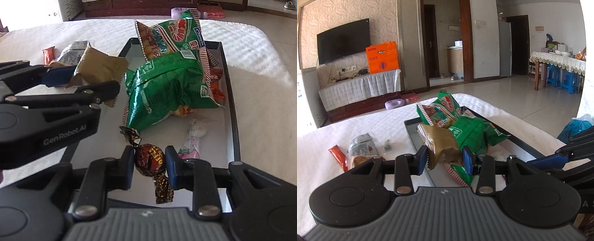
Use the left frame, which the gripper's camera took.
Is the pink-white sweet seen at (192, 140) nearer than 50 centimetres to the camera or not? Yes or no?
Yes
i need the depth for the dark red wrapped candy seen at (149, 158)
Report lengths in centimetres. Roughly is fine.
13 centimetres
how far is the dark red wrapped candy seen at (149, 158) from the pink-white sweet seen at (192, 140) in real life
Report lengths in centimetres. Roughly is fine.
13 centimetres
